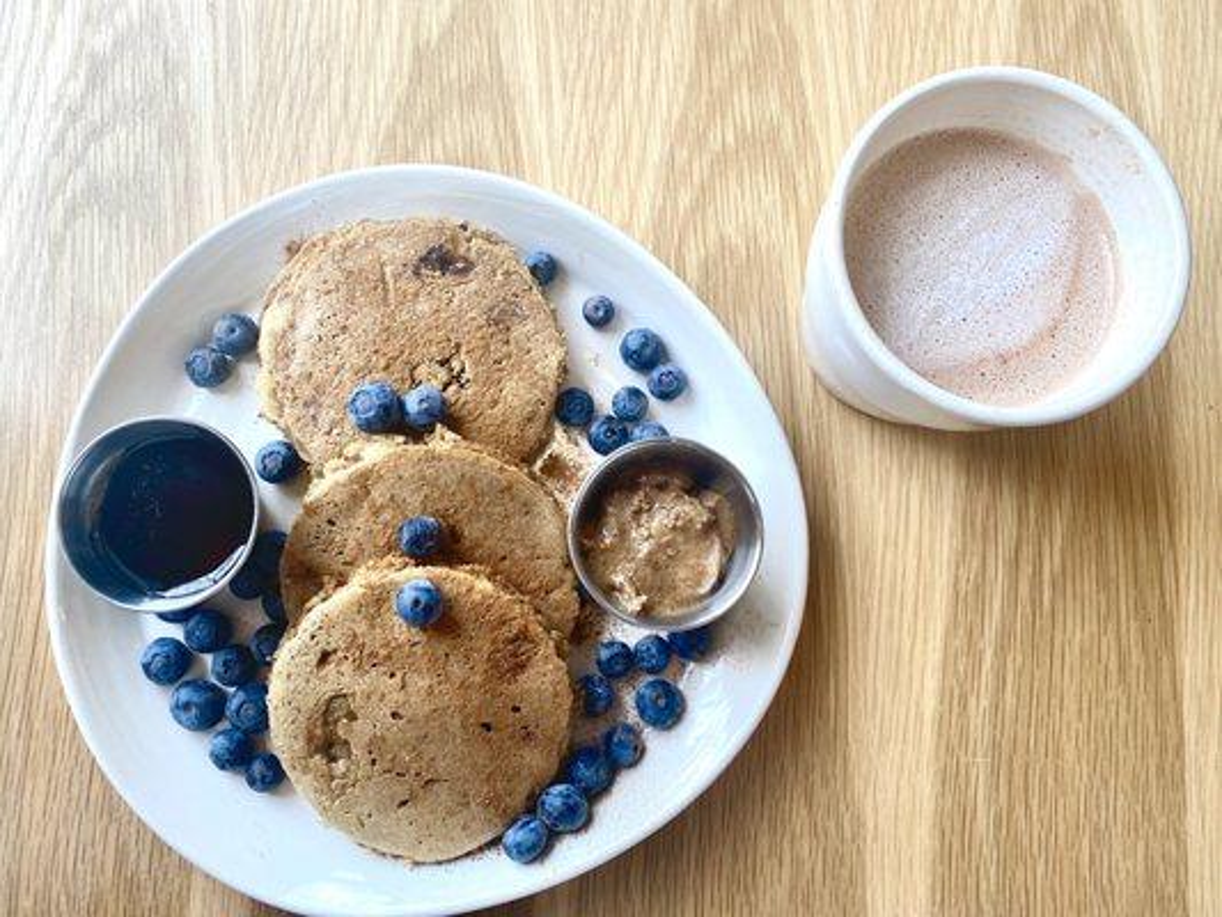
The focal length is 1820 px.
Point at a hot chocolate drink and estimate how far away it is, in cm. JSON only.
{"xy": [982, 264], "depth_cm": 53.5}
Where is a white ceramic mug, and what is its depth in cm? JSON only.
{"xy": [1092, 163], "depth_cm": 53.3}
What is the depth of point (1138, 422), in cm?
59.4
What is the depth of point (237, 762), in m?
0.56
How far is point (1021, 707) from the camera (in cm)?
58.6
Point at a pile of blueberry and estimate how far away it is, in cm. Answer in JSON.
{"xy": [225, 675], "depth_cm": 56.3}
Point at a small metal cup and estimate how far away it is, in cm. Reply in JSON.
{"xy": [90, 505], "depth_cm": 54.4}
